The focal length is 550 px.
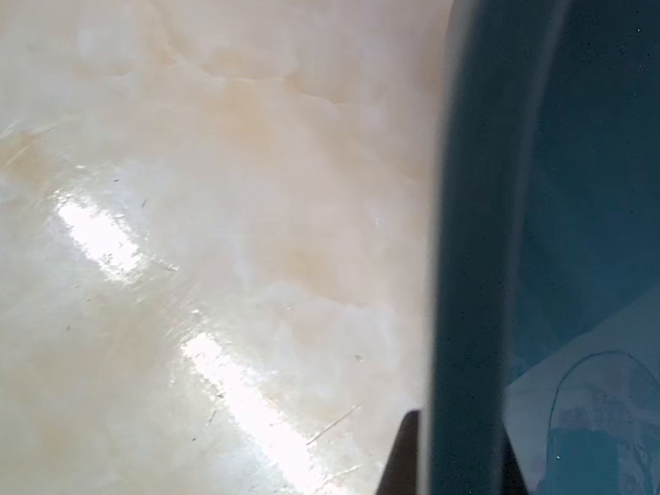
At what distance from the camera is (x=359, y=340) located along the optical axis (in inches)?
6.96

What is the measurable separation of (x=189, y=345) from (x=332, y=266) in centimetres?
4.6

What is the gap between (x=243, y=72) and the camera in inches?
6.06

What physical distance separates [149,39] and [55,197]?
0.05 m

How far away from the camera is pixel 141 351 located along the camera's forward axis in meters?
0.18

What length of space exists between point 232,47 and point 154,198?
1.76 inches

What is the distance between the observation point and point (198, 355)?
7.05 inches

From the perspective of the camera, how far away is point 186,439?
0.19 metres

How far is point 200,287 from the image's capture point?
173 mm

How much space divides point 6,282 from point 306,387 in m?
0.09

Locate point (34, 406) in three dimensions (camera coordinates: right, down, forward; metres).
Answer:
(-0.079, 0.039, 0.184)

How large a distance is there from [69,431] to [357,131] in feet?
0.38

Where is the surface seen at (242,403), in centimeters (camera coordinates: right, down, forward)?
(-2.3, 4.1, 18.3)

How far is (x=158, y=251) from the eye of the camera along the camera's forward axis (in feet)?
0.56

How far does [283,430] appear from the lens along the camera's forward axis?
18.6 cm

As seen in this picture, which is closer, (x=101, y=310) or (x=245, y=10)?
(x=245, y=10)

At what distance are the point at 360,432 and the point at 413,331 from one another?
0.113 ft

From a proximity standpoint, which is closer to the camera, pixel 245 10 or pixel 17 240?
pixel 245 10

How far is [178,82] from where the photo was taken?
155mm

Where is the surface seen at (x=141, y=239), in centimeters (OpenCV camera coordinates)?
(-5.0, -0.4, 16.9)
